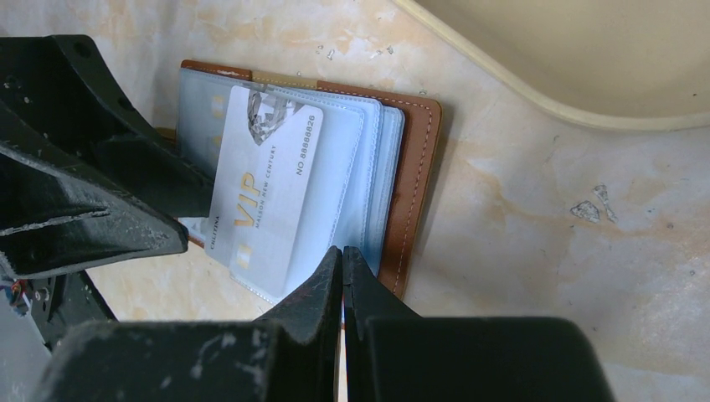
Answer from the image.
The range from the camera to point x=593, y=183 is 11.0 centimetres.
The segment joining point x=92, y=174 and point x=38, y=297 has a length of 29.5 centimetres.
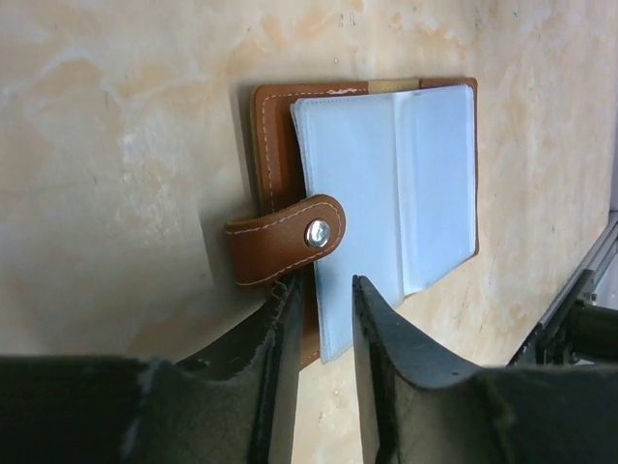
The range from the camera to point x=277, y=388 is 10.2 centimetres.
The segment joining point x=82, y=344 and point x=320, y=70 has a length of 11.6 centimetres.
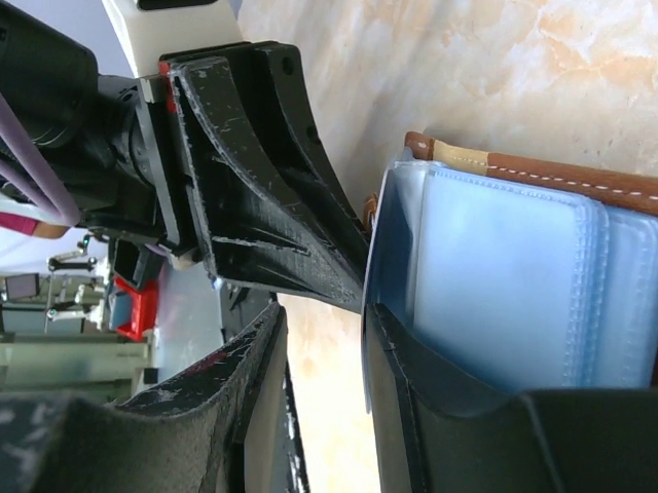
The range from the camera to point x=92, y=88 is 22.3 centimetres.
The segment joining point x=64, y=461 and point x=221, y=160 has a length of 17.0 centimetres.
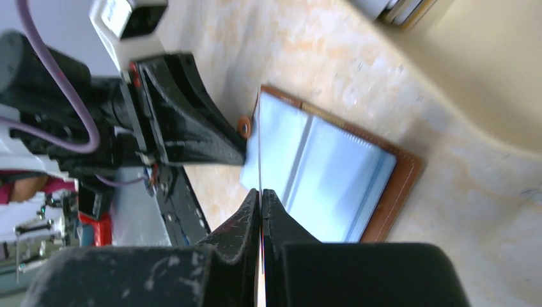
The range from the camera to point x=176, y=118 is 26.4 centimetres.
The segment joining point x=456, y=222 and point x=503, y=38 has a length of 9.0 centimetres.
